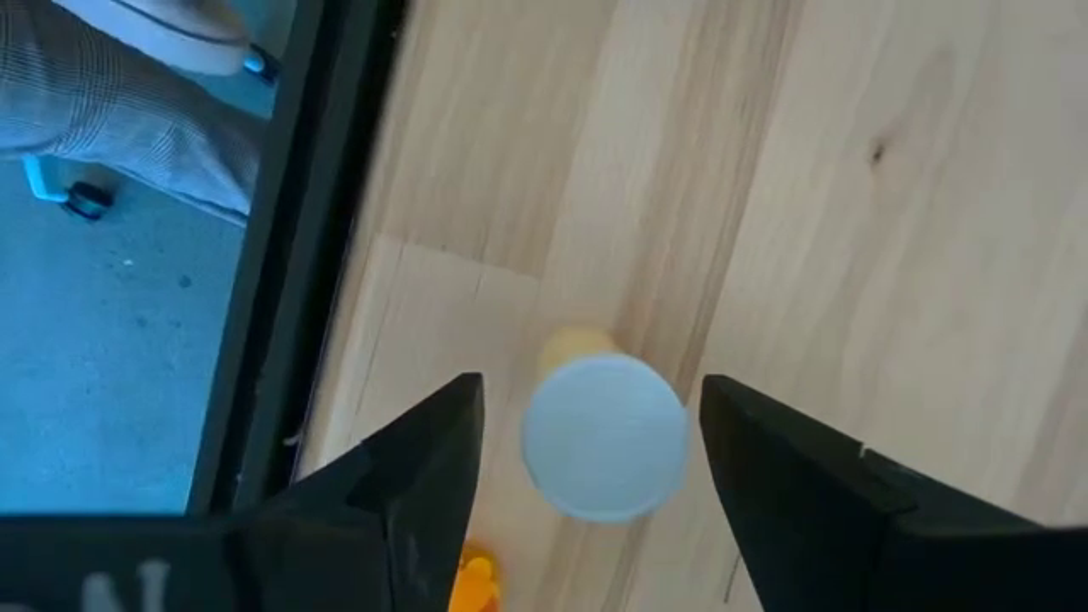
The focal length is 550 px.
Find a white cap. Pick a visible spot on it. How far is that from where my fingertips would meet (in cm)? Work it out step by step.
Where the fingertips would meet: at (596, 397), depth ~ 10.9 cm
White cap: at (606, 432), depth ~ 9.0 cm
Forward = object depth - fingertip depth = 9.0 - 10.9 = -1.9 cm
Right of the fingertips ~ 0.0 cm
Down from the fingertips ~ 0.3 cm
Straight-line distance = sqrt(forward**2 + right**2 + down**2) = sqrt((-1.9)**2 + 0.0**2 + 0.3**2) = 1.9 cm
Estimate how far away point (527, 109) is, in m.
0.144
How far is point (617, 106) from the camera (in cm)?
14.4
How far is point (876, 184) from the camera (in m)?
0.144
